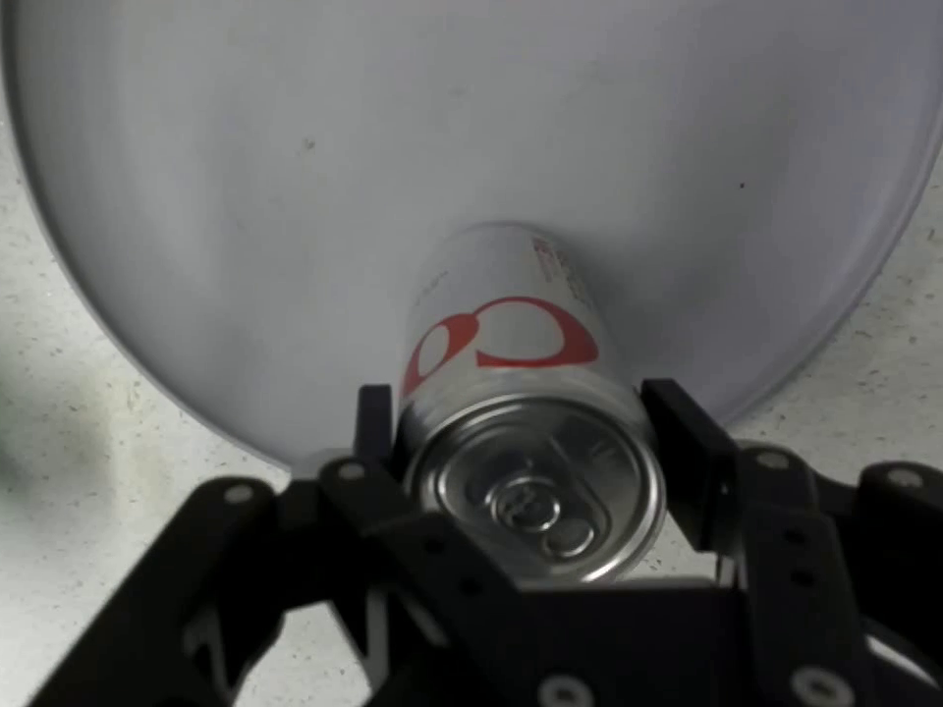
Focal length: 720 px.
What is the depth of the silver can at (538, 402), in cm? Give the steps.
True size ≈ 4.6 cm
Edge pixels: (400, 434), (629, 382)
Size in the image = √((629 − 400)² + (434 − 382)²) = 235 px
Distance from the camera = focal length × true size / size in the image = 720 × 4.6 / 235 = 14.1 cm
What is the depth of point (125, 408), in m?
0.268
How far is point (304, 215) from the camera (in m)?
0.228
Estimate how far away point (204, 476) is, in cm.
27.7
